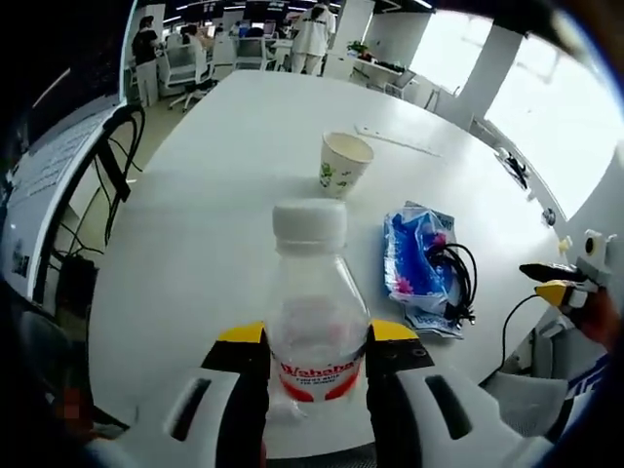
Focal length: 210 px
Prompt: how wide would u say the paper cup is
Use centimeters.
Response: Approximately 6.1 cm.

Prompt: What is the true 3D distance from the paper cup @ (347, 163) to the bottle @ (317, 317) (centimeters)?
Response: Approximately 20.4 cm.

Prompt: closest to cam between the bottle and the paper cup?
Response: The bottle.

